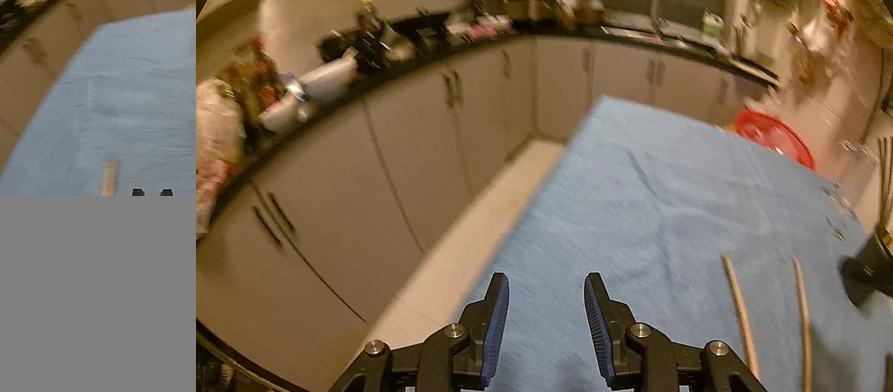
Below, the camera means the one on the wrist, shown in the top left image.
(1) Estimate the distance between the camera and the surface at (14, 63). (in millimeters)
Solution: 1054
(2) Determine the distance from the surface at (155, 60) to the surface at (138, 83). (in millimeters)
Solution: 59
(3) What's the distance from my viewpoint to the surface at (0, 126)? (in millimeters)
Solution: 983
(4) Say how far the surface at (77, 66) is from the surface at (165, 187). (in millimeters)
Solution: 340
